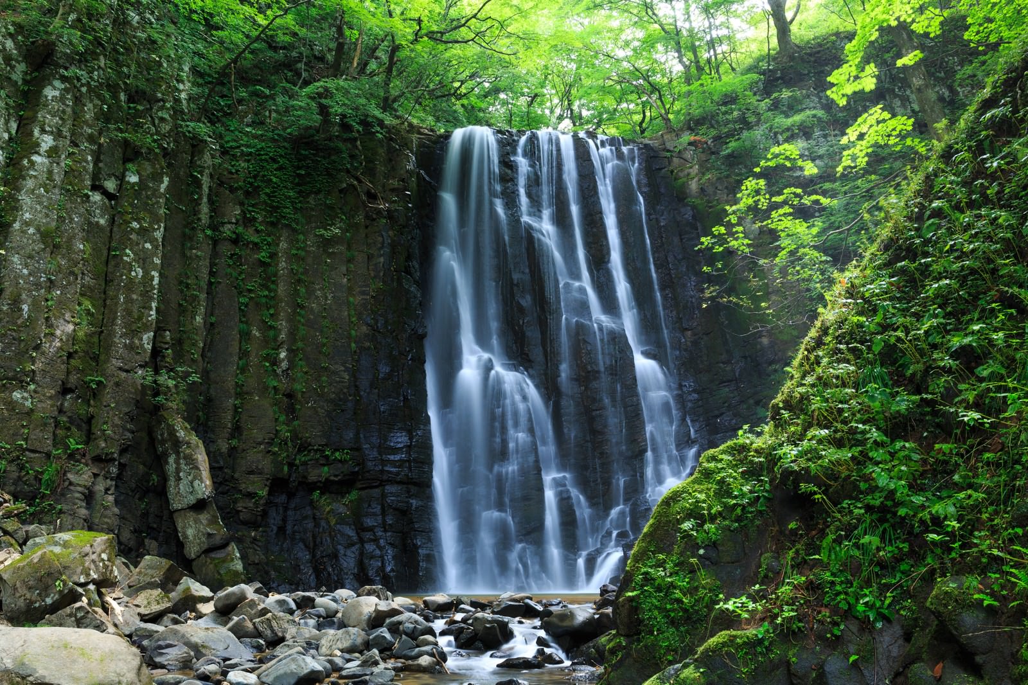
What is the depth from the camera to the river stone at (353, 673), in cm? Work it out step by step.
Edge pixels: (338, 676), (373, 668)
Physical span across the view: about 34.9 cm
Span in pixels = sqrt((373 - 338)^2 + (676 - 668)^2) = 36 px
Focal length: about 620 px
Depth = focal length * physical span / span in pixels = 620 * 34.9 / 36 = 601.1 cm
